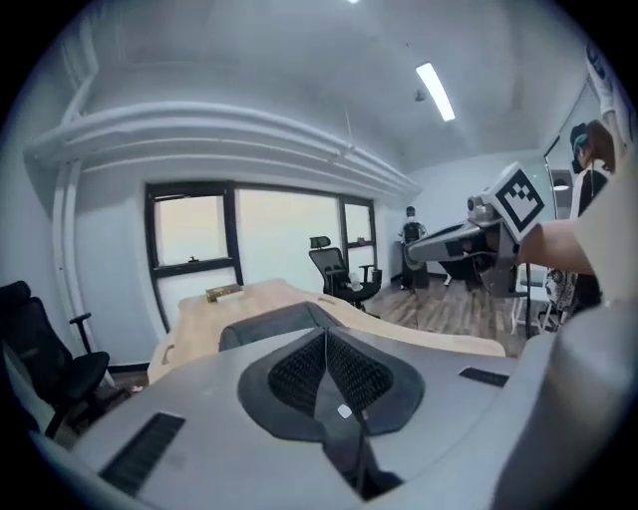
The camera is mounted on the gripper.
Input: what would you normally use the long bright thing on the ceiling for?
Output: it's used to light up the room.
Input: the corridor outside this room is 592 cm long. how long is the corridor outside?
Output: 592 cm
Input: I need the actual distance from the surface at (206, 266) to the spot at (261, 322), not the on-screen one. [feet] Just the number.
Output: 4.6
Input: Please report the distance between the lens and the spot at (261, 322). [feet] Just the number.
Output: 1.2
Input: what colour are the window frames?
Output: black
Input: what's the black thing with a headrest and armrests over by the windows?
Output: it's an office chair.
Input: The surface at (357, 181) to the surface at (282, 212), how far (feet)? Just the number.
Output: 4.1
